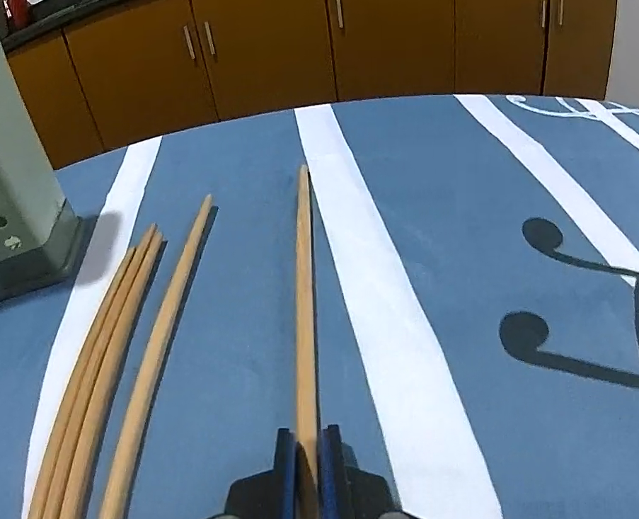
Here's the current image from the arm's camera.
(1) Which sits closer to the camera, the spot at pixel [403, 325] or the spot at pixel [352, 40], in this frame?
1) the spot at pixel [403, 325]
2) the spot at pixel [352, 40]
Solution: 1
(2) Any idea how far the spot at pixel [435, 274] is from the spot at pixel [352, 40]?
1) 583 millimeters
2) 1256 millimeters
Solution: 2
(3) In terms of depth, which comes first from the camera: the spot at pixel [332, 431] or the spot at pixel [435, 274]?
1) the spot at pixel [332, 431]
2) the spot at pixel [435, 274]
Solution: 1
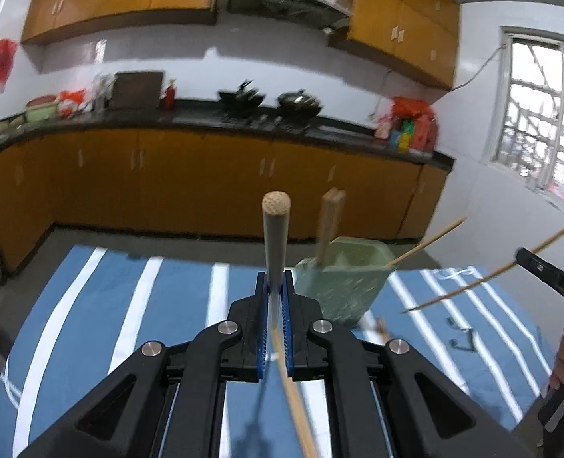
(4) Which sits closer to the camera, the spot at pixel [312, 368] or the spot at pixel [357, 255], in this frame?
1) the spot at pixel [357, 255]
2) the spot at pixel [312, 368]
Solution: 2
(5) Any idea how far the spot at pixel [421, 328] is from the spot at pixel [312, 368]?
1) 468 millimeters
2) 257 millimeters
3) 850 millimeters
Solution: 1
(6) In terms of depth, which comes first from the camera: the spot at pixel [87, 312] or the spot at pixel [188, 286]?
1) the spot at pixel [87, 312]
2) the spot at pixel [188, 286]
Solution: 1
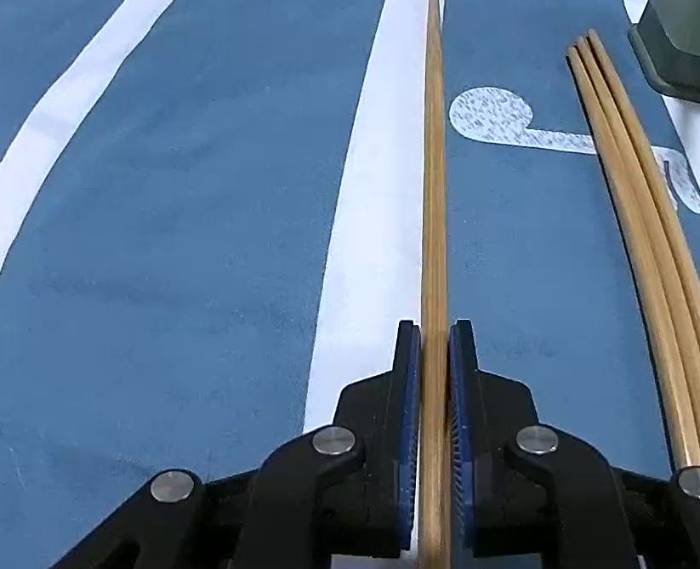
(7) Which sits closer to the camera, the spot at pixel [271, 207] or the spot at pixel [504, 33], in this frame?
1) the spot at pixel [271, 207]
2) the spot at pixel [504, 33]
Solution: 1
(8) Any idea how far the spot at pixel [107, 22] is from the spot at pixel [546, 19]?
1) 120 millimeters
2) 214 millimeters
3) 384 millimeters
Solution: 2
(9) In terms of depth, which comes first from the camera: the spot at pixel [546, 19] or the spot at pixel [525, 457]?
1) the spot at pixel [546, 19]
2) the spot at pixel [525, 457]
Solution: 2
